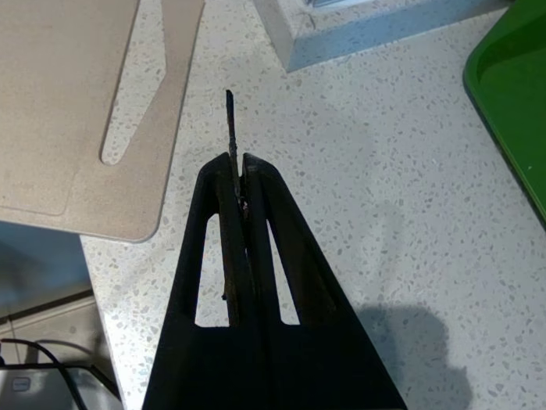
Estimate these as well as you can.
Prompt: Can you tell how far the speckled counter near (376, 234) is from the camera?
Response: 13.2 inches from the camera.

Prompt: Can you tell how far the spot at pixel (219, 4) is from the camera?
Response: 14.7 inches from the camera.

Prompt: Can you tell how far the spot at pixel (535, 59) is from the camera?
Response: 15.7 inches from the camera.

Prompt: Can you tell how far the spot at pixel (160, 289) is from the camera?
Response: 11.7 inches from the camera.

Prompt: Can you tell how far the spot at pixel (426, 78) is from the camera?
Response: 14.9 inches from the camera.

Prompt: Can you tell how far the spot at pixel (226, 5) is from the camera?
Response: 14.7 inches from the camera.

Prompt: Which is closer to the camera if you compare the spot at pixel (129, 267) and the spot at pixel (19, 16)?
Response: The spot at pixel (129, 267) is closer to the camera.

